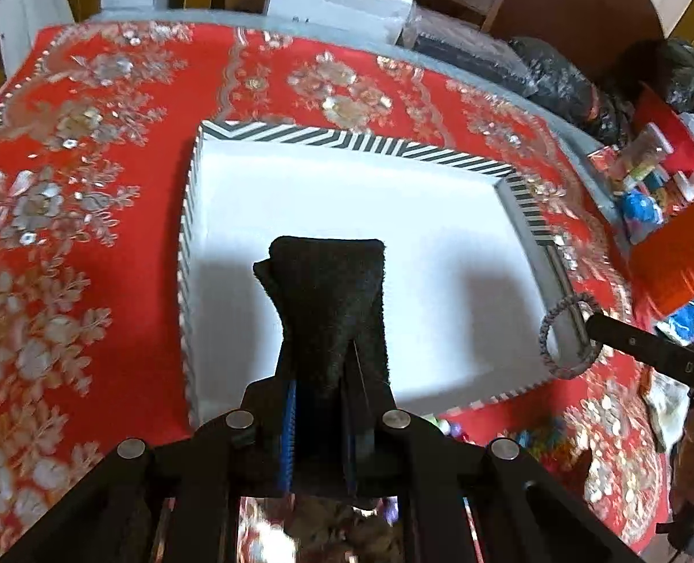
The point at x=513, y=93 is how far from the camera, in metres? 0.606 m
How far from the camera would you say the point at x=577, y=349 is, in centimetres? 28.5 cm
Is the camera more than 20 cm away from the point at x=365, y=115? yes
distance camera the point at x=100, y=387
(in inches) 6.5 in
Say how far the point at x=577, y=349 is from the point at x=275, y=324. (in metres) 0.279 m
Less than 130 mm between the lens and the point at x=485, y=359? no
